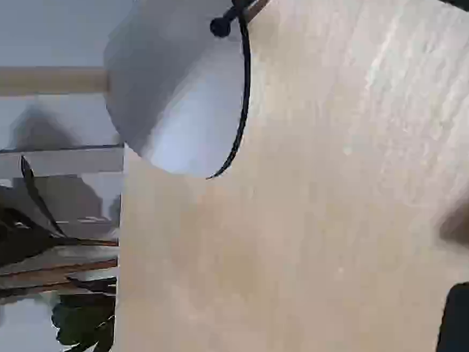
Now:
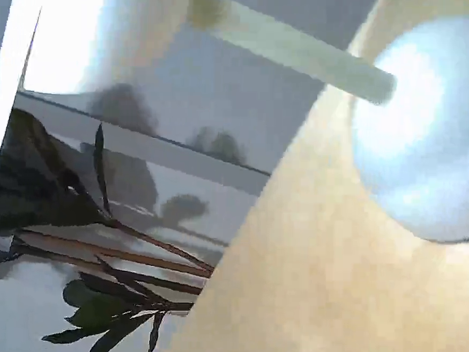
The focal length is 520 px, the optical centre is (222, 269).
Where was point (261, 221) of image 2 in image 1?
[128, 203]
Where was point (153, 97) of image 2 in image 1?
[63, 115]
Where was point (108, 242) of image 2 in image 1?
[70, 259]
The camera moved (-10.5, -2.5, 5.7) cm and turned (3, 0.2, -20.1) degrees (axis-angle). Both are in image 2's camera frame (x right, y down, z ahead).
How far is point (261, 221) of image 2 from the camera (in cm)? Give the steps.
Same point in image 1: (128, 203)
Lens distortion: small
Without the rotation = (128, 203) rotated by (-3, -0.2, 20.1) degrees = (150, 202)
Disparity in x = 150 − 261 = -111 px
Pixels from centre = 150 − 222 = -72 px
Depth = (focal length × move right − pixels from centre × move ahead) ÷ disparity = (520 × (-10.5) − (-72) × 5.7) ÷ (-111) = (-5460 − (-410.4)) ÷ (-111) = -5049.6 ÷ (-111) = 45.5 cm
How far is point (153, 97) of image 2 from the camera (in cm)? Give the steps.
Same point in image 1: (63, 115)
Lens distortion: small
Without the rotation = (63, 115) rotated by (-3, -0.2, 20.1) degrees = (121, 99)
Disparity in x = 121 − 153 = -32 px
Pixels from centre = 121 − 222 = -101 px
Depth = (focal length × move right − pixels from centre × move ahead) ÷ disparity = (520 × (-10.5) − (-101) × 5.7) ÷ (-32) = (-5460 − (-575.7)) ÷ (-32) = -4884.3 ÷ (-32) = 152.6 cm
